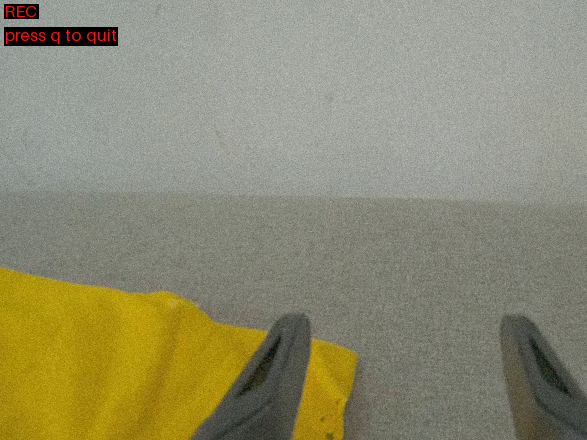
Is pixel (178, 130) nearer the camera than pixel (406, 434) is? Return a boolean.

false

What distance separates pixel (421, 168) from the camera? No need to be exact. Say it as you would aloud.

fifty-four centimetres

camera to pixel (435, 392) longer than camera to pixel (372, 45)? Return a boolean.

false

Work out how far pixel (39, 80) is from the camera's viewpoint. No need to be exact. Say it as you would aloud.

sixty centimetres

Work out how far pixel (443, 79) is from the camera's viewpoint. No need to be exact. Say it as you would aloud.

forty-eight centimetres

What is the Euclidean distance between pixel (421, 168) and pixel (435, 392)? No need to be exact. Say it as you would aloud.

thirty-four centimetres

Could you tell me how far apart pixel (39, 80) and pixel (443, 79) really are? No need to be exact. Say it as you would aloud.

forty-two centimetres

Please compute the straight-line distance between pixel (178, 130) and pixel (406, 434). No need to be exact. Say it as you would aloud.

forty-five centimetres

